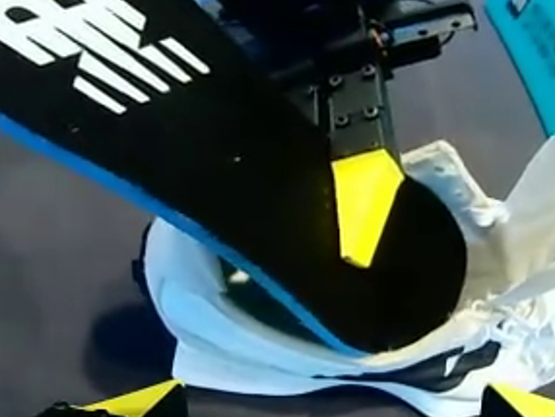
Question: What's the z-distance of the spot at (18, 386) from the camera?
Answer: approximately 18.9 cm

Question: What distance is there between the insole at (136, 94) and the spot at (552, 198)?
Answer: approximately 16.5 cm

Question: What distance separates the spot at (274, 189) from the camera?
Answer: approximately 11.2 cm

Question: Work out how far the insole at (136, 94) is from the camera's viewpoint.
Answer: approximately 7.8 cm

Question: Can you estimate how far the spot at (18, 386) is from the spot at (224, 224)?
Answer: approximately 19.9 cm

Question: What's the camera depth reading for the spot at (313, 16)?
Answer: approximately 16.8 cm

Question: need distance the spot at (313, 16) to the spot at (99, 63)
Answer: approximately 12.2 cm

